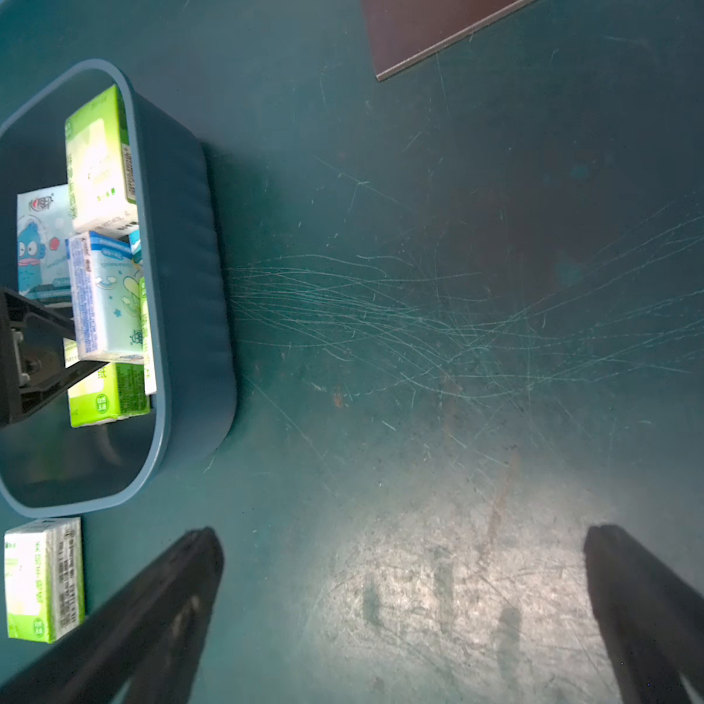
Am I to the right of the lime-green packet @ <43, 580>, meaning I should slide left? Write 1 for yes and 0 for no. 1
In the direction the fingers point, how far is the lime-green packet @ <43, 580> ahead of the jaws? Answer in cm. The fingertips would draw level with the lime-green packet @ <43, 580> after a forward move of 11.9 centimeters.
